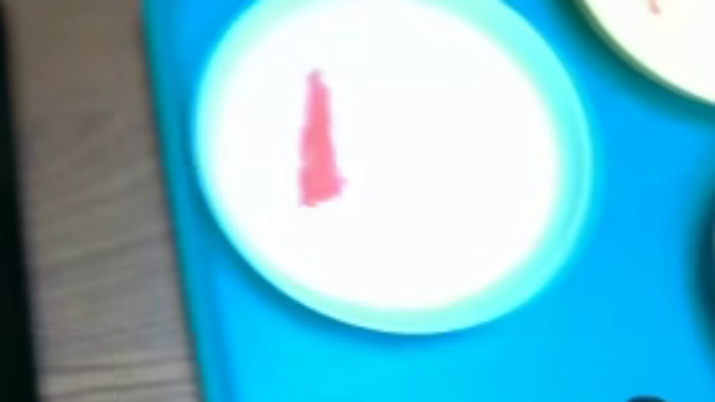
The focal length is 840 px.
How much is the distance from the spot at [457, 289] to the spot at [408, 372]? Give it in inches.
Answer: 1.7
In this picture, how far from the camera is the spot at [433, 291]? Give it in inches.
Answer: 15.7
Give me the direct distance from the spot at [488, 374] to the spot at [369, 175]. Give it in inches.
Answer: 4.1
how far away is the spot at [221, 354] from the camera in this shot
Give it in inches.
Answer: 14.6
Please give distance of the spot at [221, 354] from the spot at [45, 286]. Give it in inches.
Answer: 3.4
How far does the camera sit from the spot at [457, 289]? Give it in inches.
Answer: 15.8
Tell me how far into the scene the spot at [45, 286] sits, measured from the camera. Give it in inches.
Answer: 14.5
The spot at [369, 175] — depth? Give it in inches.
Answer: 16.2
